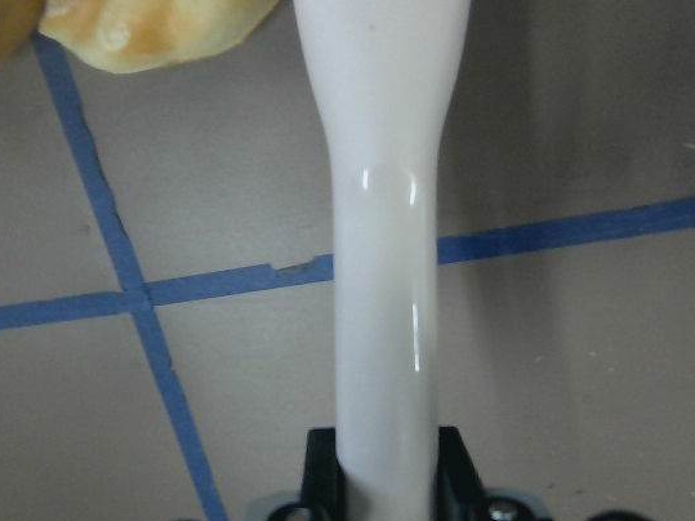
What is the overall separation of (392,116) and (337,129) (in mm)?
12

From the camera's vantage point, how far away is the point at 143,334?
0.23 metres

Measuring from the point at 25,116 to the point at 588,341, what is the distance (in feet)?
0.69

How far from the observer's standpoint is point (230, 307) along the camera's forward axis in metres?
0.22

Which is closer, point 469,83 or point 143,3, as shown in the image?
point 143,3

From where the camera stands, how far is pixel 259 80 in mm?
190

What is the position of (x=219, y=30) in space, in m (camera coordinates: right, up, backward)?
(-0.036, 0.064, -0.166)

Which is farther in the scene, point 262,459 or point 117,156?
point 262,459

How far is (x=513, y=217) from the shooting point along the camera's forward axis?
0.20m

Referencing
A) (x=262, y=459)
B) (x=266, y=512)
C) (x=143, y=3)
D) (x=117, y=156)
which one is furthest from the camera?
(x=262, y=459)

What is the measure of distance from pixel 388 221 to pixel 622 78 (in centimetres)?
10.1

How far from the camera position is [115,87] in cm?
19.6

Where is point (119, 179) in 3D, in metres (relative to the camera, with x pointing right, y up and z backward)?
(-0.080, 0.028, -0.208)

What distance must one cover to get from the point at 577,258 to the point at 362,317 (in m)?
0.10

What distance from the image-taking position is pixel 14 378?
9.75 inches

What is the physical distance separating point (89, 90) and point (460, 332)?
0.15 metres

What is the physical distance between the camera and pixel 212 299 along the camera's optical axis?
222 mm

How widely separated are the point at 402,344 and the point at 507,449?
5.11 inches

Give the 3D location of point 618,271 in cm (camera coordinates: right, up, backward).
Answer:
(9.0, -0.4, -20.1)

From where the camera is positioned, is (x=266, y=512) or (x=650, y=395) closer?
(x=266, y=512)

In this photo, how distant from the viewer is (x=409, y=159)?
124 mm

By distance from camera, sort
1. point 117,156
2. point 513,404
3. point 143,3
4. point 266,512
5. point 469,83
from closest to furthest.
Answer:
point 266,512 < point 143,3 < point 469,83 < point 117,156 < point 513,404

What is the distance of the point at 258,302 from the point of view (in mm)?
221
